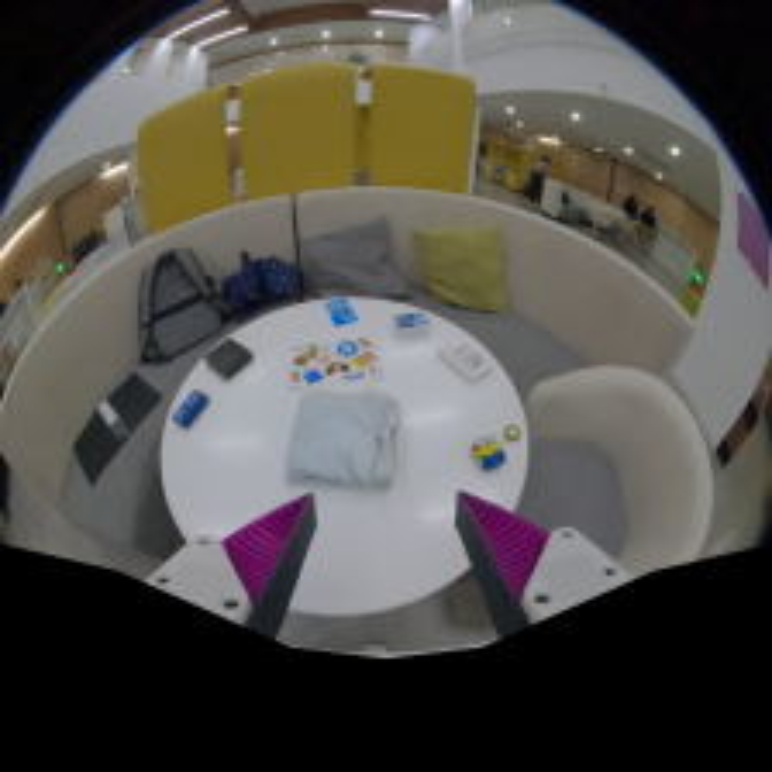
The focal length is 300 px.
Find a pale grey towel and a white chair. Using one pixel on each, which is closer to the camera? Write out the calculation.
Pale grey towel: at (342, 432), depth ≈ 55.4 cm
White chair: at (622, 449), depth ≈ 70.0 cm
Depths: 55.4 < 70.0
Closer to the camera: pale grey towel
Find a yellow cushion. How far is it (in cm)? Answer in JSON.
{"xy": [460, 267], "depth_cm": 125.0}
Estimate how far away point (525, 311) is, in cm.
130.2
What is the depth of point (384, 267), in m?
1.285
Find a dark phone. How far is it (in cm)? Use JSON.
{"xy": [229, 356], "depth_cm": 67.9}
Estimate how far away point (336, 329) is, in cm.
79.1
